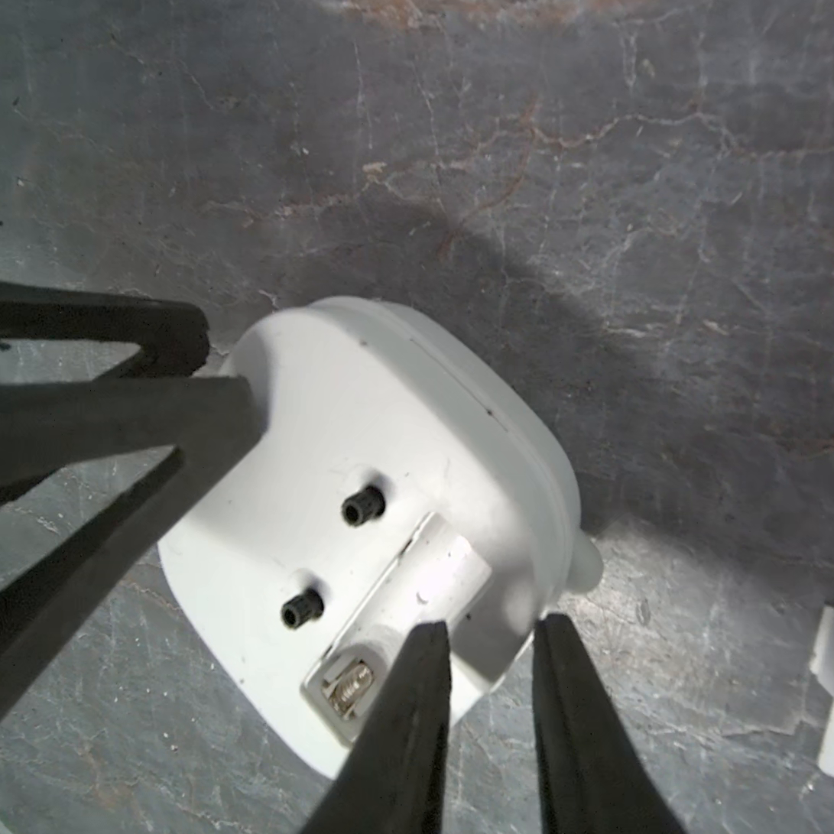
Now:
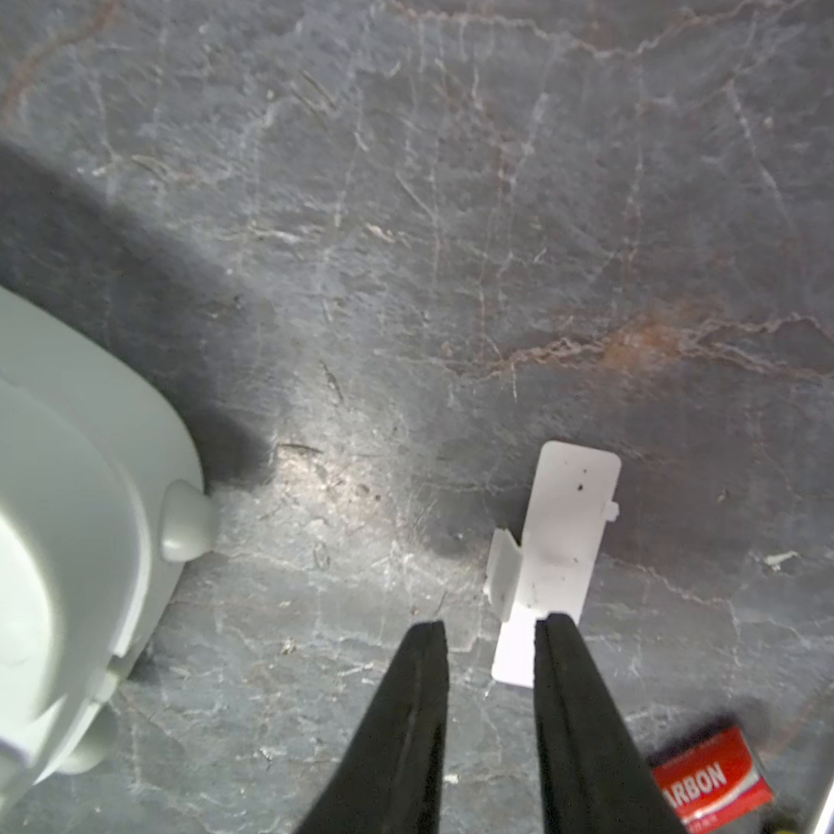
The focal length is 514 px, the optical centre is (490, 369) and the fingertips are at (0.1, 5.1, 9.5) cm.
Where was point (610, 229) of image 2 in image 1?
out of view
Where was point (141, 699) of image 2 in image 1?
[472, 720]
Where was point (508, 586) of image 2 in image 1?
out of view
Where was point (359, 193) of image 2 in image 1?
[699, 295]
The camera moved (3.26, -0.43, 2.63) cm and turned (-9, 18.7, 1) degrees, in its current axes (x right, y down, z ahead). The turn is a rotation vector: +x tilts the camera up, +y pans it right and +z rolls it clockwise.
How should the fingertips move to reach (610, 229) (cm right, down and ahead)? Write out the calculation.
In image 1: out of view, so can't triangulate
Estimated depth ≈ 9.7 cm
Right of the camera ≈ 2.3 cm
Down from the camera ≈ -2.5 cm
From the fingertips = (right, down, depth) - fingertips = (2.3, -2.5, 9.7) - (0.1, 5.1, 9.5) = (2.2, -7.6, 0.2) cm
Between the fingers? no
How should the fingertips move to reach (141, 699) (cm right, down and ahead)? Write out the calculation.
In image 1: (472, 720)
Lens distortion: small
With the camera's turn undone = (472, 720) rotated by (9, -18.7, -1) degrees = (311, 631)
Parallax in x = 311 - 141 = 170 px
Pixels from centre = 311 - 490 = -179 px
Depth = (focal length · move right - pixels from centre · move ahead) / parallax = (514 · 3.26 - (-179) · 2.63) / 170 = (1675.64 - (-470.77)) / 170 = 2146.41 / 170 = 12.6 cm
Right of the camera ≈ -8.6 cm
Down from the camera ≈ 7.6 cm
From the fingertips = (right, down, depth) - fingertips = (-8.6, 7.6, 12.6) - (0.1, 5.1, 9.5) = (-8.7, 2.5, 3.1) cm
Between the fingers? no
